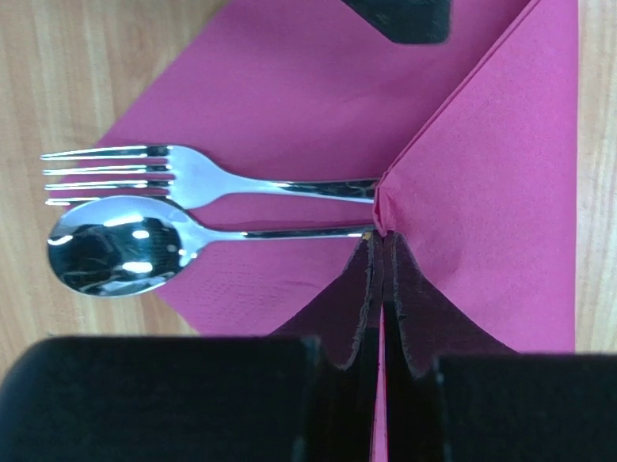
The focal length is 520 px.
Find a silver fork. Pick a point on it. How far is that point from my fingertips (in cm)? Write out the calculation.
Where the fingertips would meet: pixel (383, 248), depth ≈ 14.9 cm
Silver fork: pixel (191, 183), depth ≈ 18.4 cm
Ahead = object depth − fingertip depth = 18.4 − 14.9 = 3.5 cm
Right of the fingertips ≈ -6.9 cm
Down from the fingertips ≈ -1.9 cm
Distance = √(ahead² + right² + down²) = √(3.5² + (-6.9)² + (-1.9)²) = 8.0 cm
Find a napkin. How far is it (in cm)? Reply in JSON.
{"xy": [306, 101], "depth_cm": 17.8}
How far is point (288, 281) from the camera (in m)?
0.191
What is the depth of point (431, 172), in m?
0.178
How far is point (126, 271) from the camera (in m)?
0.180
